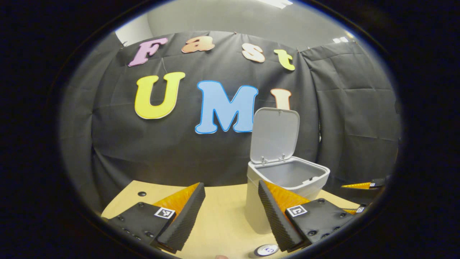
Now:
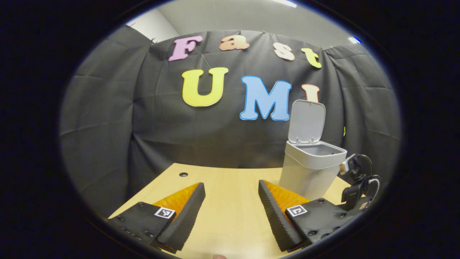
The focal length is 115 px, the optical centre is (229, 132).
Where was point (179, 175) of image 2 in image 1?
[138, 194]
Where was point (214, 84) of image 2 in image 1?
[167, 92]
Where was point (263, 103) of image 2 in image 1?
[224, 112]
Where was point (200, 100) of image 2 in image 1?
[152, 112]
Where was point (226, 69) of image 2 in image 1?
[183, 74]
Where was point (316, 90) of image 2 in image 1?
[287, 95]
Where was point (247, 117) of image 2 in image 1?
[203, 131]
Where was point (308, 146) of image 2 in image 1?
[278, 164]
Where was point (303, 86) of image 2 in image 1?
[272, 91]
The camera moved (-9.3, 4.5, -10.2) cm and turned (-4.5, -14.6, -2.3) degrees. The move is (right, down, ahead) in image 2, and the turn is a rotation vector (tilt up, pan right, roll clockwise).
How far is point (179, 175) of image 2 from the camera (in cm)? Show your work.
Match in image 1: (138, 194)
Lens distortion: too large to triangulate
Depth by eye ~ 64.0 cm
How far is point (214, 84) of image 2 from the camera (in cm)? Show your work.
Match in image 1: (167, 92)
Lens distortion: too large to triangulate
Depth by eye ~ 72.2 cm
